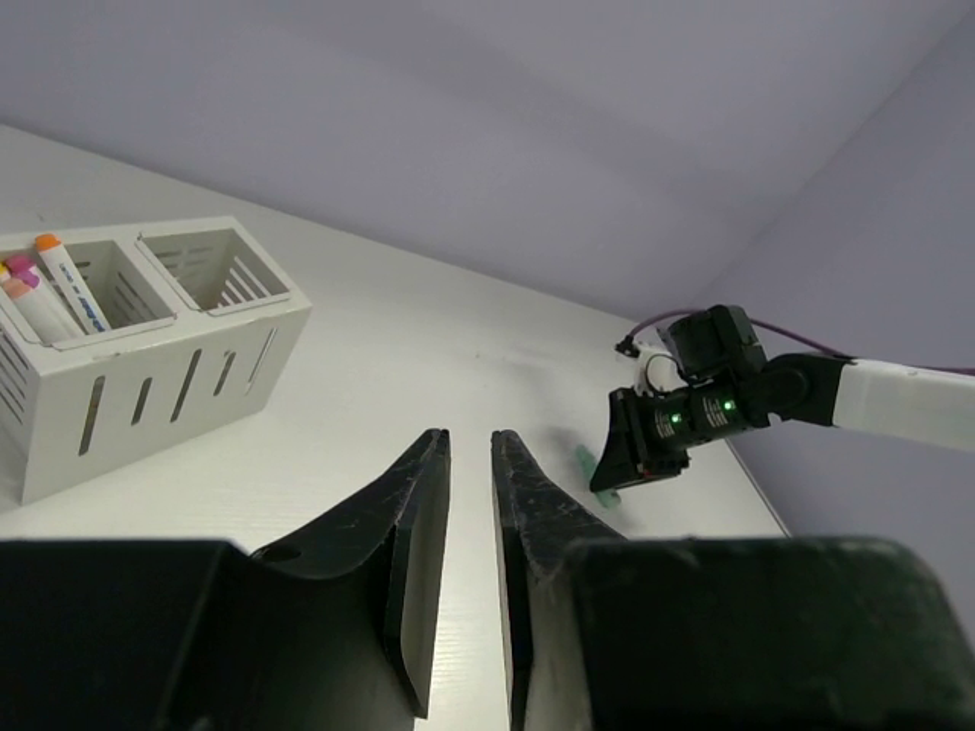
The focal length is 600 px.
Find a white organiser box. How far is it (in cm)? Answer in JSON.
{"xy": [207, 319], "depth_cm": 38.6}
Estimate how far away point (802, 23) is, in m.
0.765
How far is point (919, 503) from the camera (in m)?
0.776
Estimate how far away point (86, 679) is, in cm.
3.0
